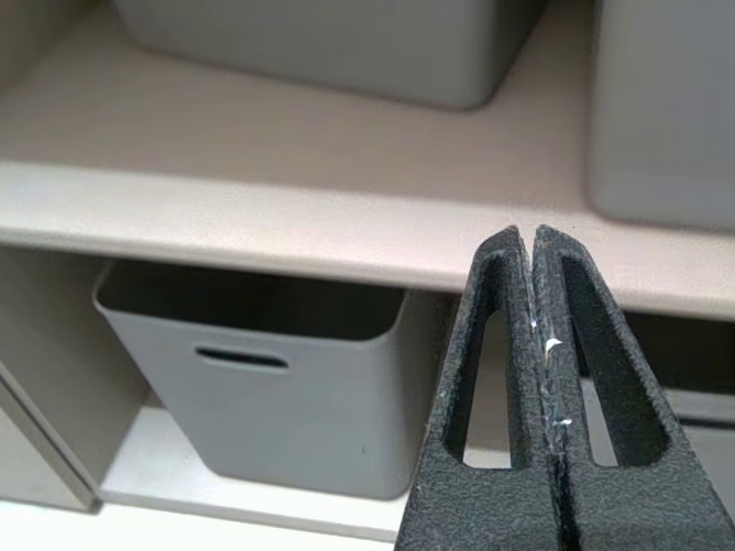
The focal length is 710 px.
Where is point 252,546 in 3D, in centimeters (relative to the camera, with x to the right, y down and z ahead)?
(-12.3, 29.6, 81.0)

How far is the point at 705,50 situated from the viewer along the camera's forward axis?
35.3cm

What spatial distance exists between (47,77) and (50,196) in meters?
0.16

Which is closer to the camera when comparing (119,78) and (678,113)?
(678,113)

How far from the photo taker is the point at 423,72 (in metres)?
0.55

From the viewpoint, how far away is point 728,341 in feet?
2.58

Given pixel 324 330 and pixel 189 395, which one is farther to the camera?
pixel 324 330

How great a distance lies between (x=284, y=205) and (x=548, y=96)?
0.773ft

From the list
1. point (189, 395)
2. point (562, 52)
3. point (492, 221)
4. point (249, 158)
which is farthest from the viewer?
point (189, 395)

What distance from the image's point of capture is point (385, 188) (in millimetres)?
516

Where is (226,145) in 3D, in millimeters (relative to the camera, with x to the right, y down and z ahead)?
(-105, -99, 565)

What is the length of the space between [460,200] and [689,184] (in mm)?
155

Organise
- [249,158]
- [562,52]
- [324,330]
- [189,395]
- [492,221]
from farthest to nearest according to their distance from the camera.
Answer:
[324,330], [189,395], [562,52], [249,158], [492,221]

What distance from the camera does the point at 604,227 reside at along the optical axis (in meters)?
0.47

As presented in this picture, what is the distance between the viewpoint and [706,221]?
0.44m

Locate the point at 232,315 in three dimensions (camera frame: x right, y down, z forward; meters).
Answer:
(-0.144, 0.042, 0.811)

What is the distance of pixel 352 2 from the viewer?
0.52 metres

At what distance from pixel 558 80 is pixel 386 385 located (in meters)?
0.30

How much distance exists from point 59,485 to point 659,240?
67.0cm

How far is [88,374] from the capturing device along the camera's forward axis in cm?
79.3

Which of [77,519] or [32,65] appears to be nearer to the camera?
[32,65]

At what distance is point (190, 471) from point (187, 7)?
1.648 ft

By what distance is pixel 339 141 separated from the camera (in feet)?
1.83
